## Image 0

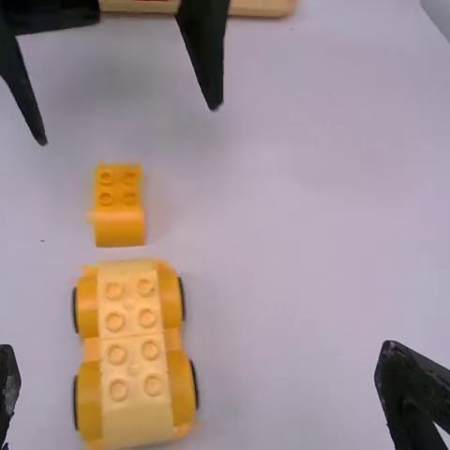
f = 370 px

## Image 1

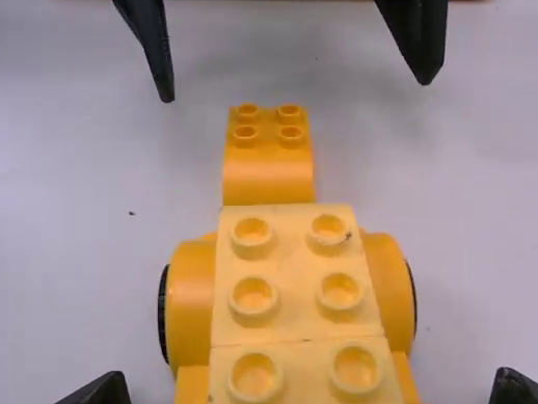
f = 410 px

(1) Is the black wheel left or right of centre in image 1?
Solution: left
